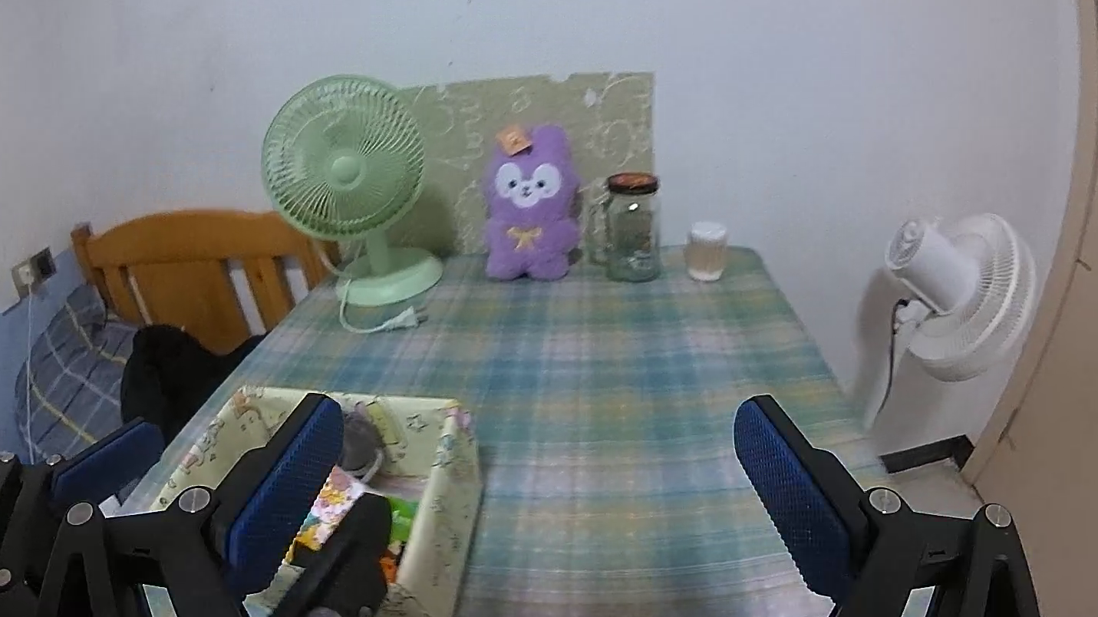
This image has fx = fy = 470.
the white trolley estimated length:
white trolley not found
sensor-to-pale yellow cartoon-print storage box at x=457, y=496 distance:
27.6 cm
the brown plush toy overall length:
not in the image
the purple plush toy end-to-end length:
22.4 cm
